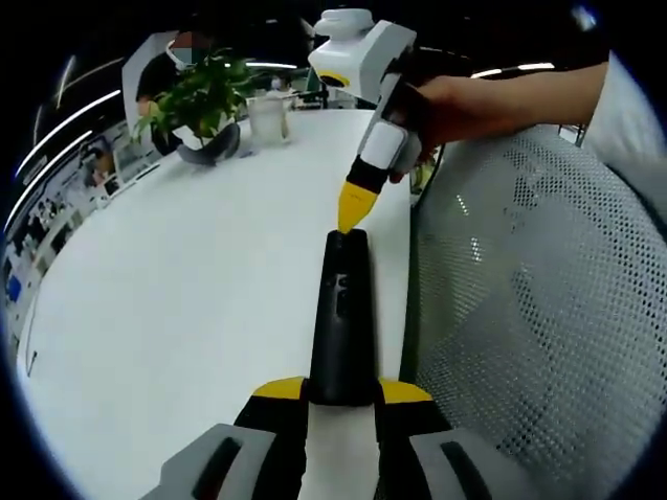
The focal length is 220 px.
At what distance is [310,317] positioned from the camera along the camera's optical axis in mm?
162

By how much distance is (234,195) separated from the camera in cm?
32.6

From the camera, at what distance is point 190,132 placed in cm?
45.8

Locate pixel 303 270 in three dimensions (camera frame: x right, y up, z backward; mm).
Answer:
(-27, -18, -198)

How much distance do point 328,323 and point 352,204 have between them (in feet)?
0.282

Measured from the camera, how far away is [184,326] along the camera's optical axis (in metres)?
0.154

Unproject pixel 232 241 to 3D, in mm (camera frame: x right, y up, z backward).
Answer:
(-116, 12, -237)

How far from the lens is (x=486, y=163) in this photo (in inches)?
5.68

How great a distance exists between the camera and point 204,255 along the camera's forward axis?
0.727ft

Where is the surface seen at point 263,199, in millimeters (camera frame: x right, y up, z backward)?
(-102, 74, -305)

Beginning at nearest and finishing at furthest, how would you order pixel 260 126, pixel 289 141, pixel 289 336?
pixel 289 336 → pixel 260 126 → pixel 289 141

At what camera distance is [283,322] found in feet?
0.522

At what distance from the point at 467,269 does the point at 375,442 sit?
13.2 centimetres

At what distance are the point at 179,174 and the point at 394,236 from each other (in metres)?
0.593

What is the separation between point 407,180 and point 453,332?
0.896 feet

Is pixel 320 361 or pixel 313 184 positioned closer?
pixel 320 361

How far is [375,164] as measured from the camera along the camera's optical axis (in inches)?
5.25

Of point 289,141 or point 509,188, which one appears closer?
point 509,188

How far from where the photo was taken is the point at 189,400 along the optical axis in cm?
10.8

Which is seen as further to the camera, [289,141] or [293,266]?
[289,141]

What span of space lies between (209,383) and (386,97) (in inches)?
8.75

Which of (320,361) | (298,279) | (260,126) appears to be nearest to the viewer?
(320,361)
